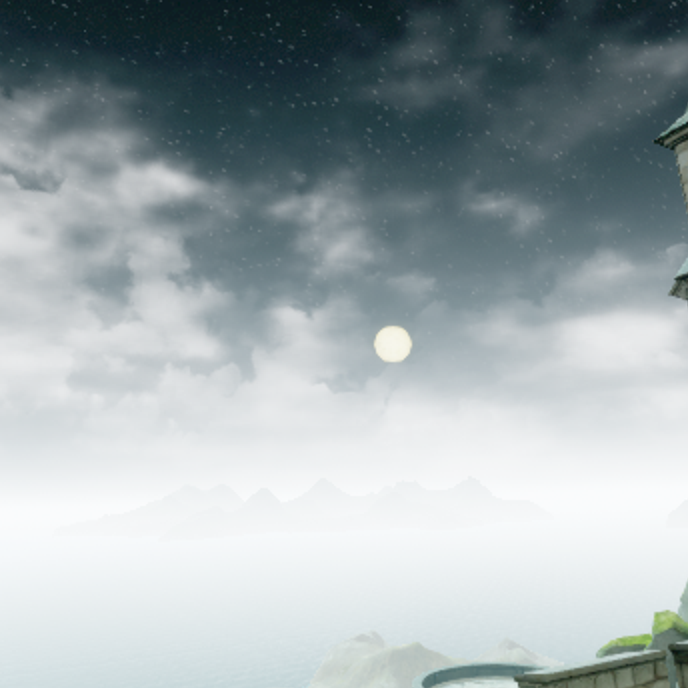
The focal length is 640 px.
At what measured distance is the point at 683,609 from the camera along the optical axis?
195 ft

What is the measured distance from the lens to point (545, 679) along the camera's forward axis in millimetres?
8805

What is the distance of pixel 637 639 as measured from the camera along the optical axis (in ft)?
95.3

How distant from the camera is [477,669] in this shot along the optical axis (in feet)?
181

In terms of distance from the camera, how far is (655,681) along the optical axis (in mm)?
9647
